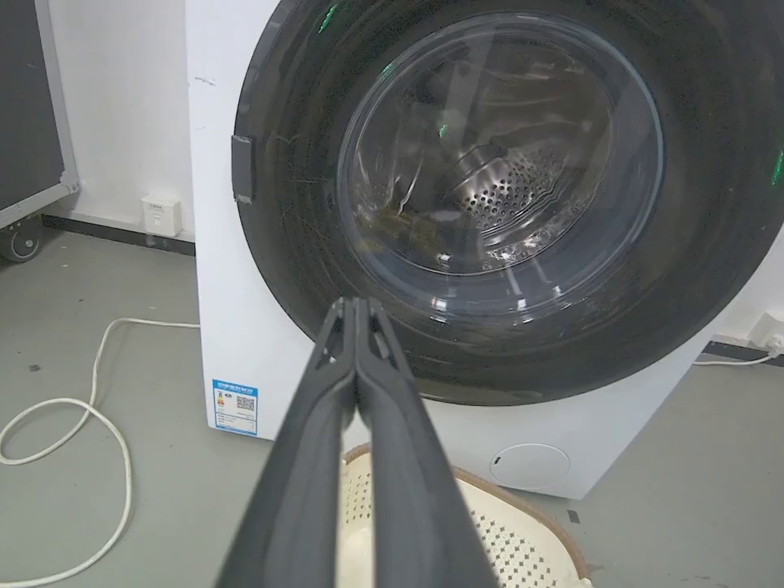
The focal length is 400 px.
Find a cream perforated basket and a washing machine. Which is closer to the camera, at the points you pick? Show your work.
Cream perforated basket: pixel (529, 545), depth ≈ 48.1 cm
Washing machine: pixel (522, 166), depth ≈ 41.4 cm
Comparison: 41.4 < 48.1
Closer to the camera: washing machine
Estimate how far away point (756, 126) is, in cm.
30.4
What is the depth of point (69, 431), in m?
0.636
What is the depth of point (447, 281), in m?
0.490
